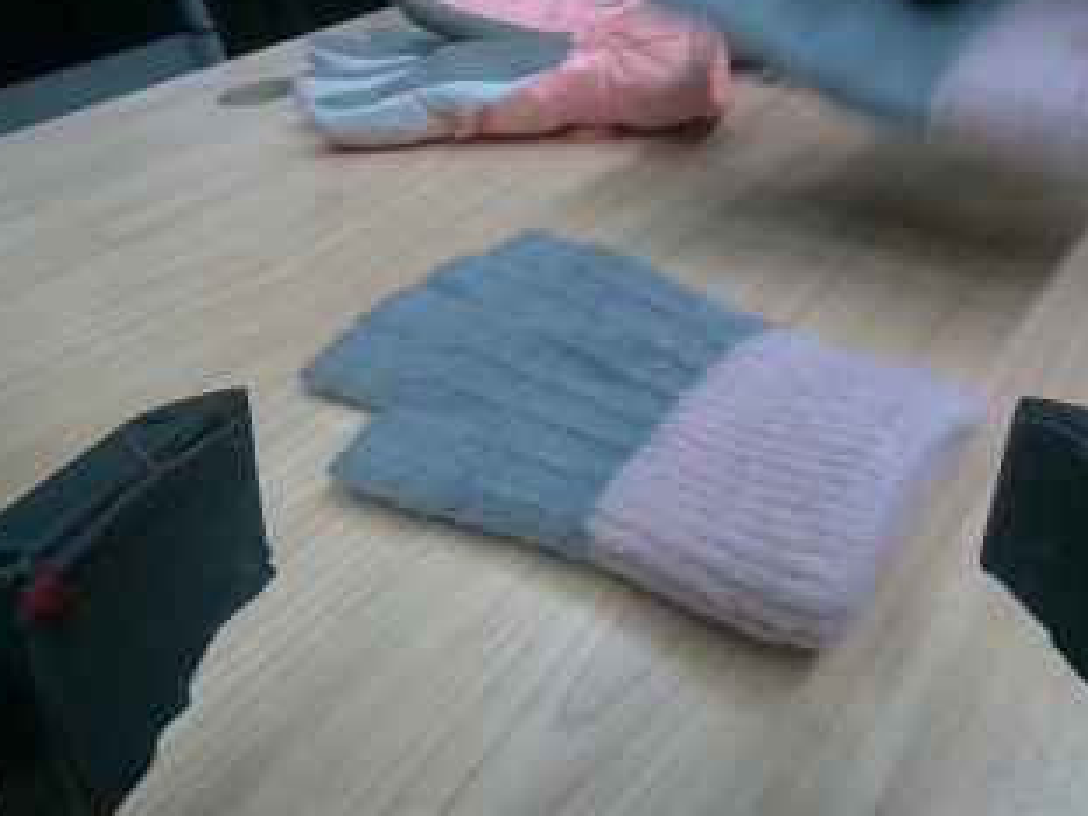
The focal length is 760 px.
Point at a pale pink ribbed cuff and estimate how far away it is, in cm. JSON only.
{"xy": [760, 499], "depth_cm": 14.5}
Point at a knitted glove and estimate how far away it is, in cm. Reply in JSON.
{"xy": [631, 429], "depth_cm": 16.9}
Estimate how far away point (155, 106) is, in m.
0.443
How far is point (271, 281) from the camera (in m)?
0.266
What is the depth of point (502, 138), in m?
0.348
